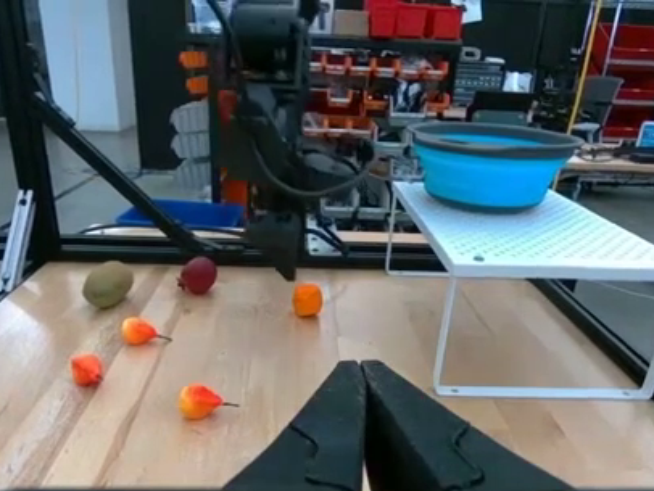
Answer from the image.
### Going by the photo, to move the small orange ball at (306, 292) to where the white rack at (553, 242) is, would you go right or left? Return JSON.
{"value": "right"}

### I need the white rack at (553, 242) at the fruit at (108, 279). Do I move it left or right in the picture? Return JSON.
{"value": "left"}

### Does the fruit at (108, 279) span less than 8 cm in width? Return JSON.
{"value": true}

